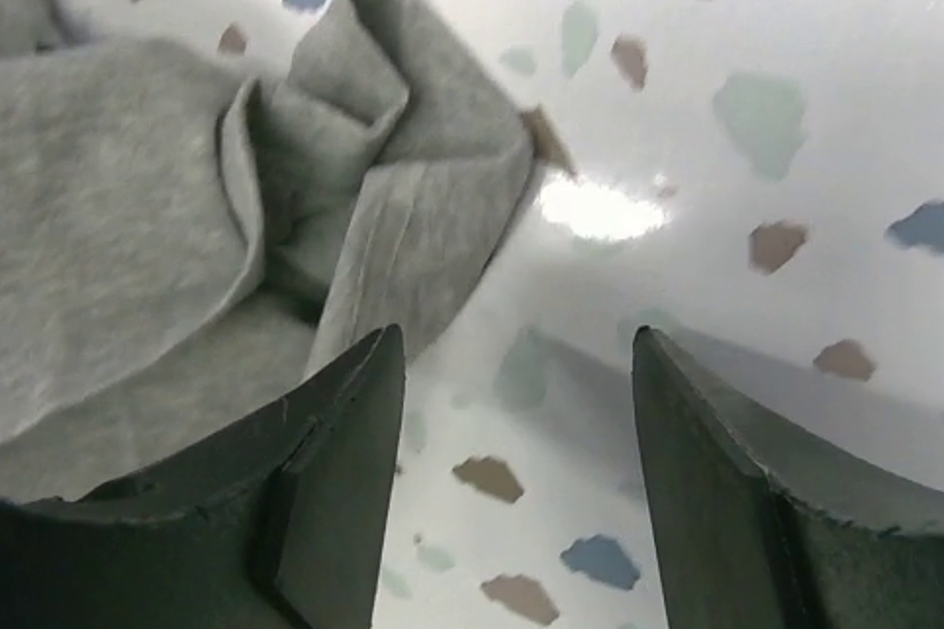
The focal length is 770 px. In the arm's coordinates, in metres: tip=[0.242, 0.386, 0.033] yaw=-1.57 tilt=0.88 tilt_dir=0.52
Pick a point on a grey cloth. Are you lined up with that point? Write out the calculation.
Grey cloth: pixel (96, 204)
Going straight down, the gripper lands at: (563, 329)
Offset right in the picture ≈ -0.083 m
Offset up in the picture ≈ 0.027 m
Picture right, in the arm's axes = (cos(yaw), sin(yaw)) = (cos(-1.57), sin(-1.57)) = (0.001, -1.000)
Picture up, in the arm's axes = (-sin(yaw), cos(yaw)) = (1.000, 0.001)
Move = offset right × picture right + offset up × picture up = -0.083 × (0.001, -1.000) + 0.027 × (1.000, 0.001) = (0.027, 0.083) m
New position = tip + move = (0.242, 0.386) + (0.027, 0.083) = (0.269, 0.469) m
Distance to move = √(0.027² + 0.083²) = 0.087 m
Lined up (within 0.02 m)? 0.087 ≥ 0.02, so no
